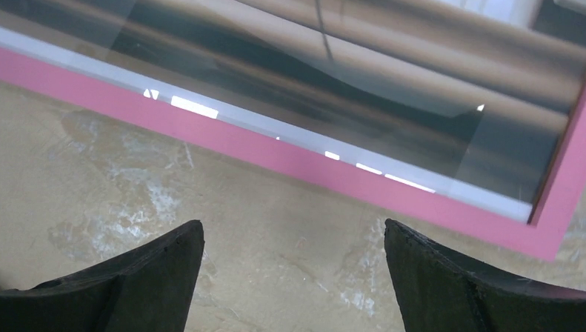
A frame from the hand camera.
Along the viewing direction, how far away is the surface at (332, 320)? -> 24 centimetres.
Estimate how far the surface at (45, 62) lies from the surface at (332, 320) in the physical scene. -> 27 centimetres.
How far off is the surface at (321, 193) from the surface at (495, 316)? -> 17 centimetres.
Depth to the surface at (24, 8), please. -> 22 centimetres.
Quick one: the surface at (310, 307) or the surface at (495, 316), which is farther out from the camera? -> The surface at (310, 307).
From the surface at (24, 8), how far is the surface at (310, 307)? -> 29 centimetres.
